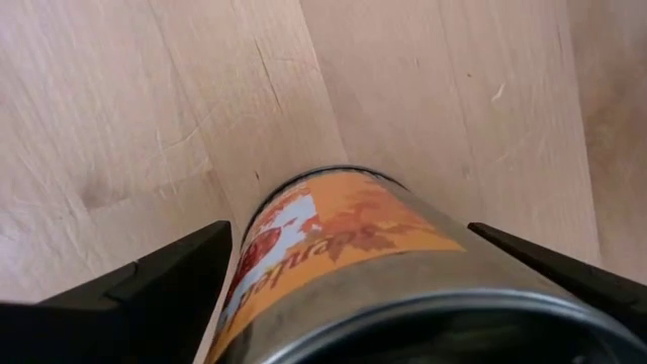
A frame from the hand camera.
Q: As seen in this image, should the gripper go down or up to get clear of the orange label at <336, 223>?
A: down
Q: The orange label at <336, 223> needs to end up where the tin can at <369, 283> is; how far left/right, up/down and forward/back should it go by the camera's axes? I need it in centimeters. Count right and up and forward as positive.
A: [0.5, -0.7, -2.0]
